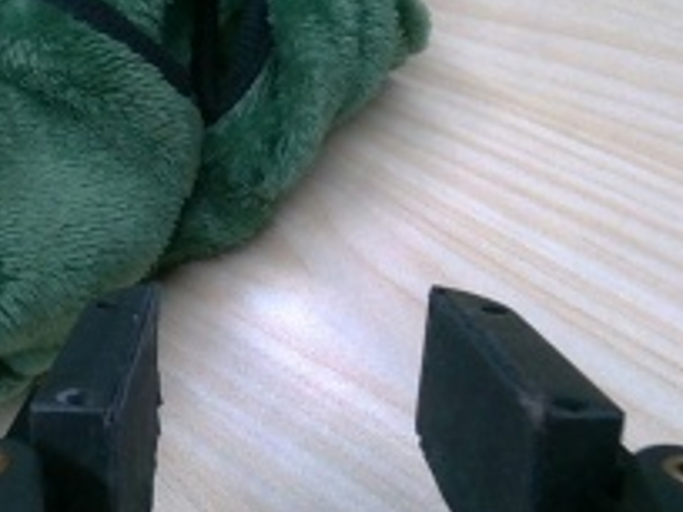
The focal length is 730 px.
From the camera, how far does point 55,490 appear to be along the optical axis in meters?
0.068

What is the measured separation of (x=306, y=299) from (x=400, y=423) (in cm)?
3.7

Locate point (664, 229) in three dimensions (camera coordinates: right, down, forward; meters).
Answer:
(0.078, -0.006, 0.195)

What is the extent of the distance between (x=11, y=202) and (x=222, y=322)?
2.32 inches

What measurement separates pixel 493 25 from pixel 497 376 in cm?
17.9

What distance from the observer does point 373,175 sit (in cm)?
20.0

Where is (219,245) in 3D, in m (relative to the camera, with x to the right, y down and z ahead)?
(-0.030, -0.002, 0.177)

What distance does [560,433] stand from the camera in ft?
0.242

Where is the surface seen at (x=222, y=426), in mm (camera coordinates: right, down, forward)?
(-26, 38, 158)

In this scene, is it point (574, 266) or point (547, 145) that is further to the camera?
point (547, 145)

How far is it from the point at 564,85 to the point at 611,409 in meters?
0.165

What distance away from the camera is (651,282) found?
18.6 cm

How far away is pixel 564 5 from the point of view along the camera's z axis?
0.243 m

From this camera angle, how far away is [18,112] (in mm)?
137

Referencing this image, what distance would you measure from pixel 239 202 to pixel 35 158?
0.161 ft

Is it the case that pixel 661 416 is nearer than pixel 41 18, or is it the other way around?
pixel 41 18

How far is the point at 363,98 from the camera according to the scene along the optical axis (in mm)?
185

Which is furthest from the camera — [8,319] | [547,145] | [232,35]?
[547,145]

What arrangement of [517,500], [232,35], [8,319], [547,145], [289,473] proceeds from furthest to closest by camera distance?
[547,145] → [232,35] → [289,473] → [8,319] → [517,500]

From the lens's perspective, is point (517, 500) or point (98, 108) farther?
point (98, 108)

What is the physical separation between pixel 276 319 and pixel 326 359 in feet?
0.051

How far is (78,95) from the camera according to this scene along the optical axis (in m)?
0.143

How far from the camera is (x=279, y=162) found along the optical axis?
169mm
